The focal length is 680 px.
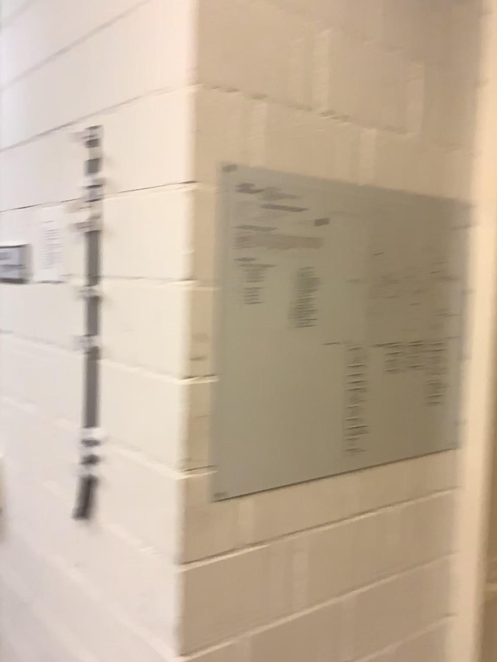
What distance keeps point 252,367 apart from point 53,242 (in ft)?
2.31

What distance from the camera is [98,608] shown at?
143 centimetres

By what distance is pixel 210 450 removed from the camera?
1066mm

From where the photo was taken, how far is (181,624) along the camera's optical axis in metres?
1.10

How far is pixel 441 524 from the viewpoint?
4.69ft

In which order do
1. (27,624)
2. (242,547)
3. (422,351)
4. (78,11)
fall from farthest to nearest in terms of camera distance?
(27,624) → (78,11) → (422,351) → (242,547)

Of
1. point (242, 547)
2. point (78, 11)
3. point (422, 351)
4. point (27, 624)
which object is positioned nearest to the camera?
point (242, 547)

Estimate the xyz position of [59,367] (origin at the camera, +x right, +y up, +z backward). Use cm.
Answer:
(-43, -8, -156)

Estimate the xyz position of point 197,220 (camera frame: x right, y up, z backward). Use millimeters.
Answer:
(-82, 180, -1110)

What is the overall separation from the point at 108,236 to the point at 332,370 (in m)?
0.46

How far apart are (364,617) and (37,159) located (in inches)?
49.5

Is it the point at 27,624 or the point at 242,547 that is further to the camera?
the point at 27,624

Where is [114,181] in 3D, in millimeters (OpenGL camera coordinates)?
(-233, 261, -1195)

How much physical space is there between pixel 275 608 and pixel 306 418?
0.33 metres

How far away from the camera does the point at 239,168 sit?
1058 mm

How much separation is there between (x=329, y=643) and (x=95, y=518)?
0.52m

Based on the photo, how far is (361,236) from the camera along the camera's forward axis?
47.4 inches

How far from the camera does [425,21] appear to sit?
125 centimetres

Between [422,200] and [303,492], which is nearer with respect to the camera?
[303,492]

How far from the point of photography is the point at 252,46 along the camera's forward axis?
1034 mm

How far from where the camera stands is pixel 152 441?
120 cm

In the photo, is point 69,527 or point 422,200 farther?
point 69,527

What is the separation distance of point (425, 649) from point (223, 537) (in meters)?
0.63
